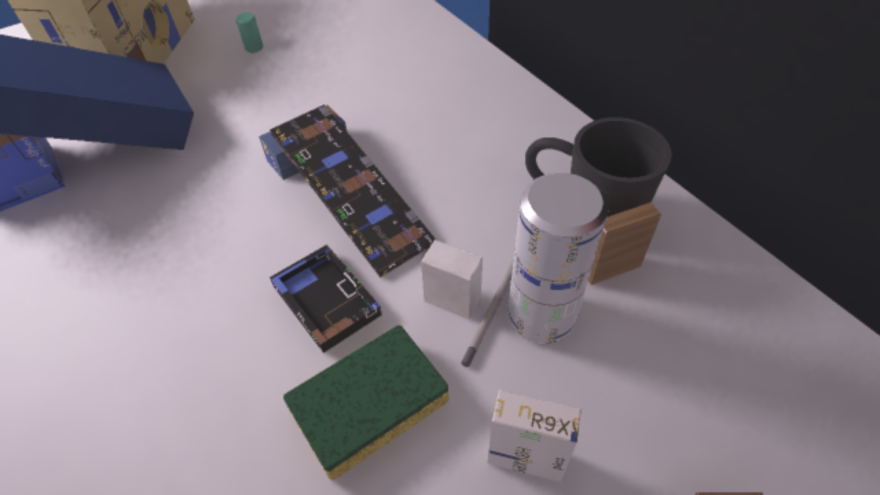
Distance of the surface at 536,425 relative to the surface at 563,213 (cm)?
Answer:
12.4
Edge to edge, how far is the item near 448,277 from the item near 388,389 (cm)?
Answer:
3.9
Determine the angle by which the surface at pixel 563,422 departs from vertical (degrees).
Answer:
90
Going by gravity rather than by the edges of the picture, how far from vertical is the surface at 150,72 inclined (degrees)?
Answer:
57
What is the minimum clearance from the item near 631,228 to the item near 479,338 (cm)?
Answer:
5.0
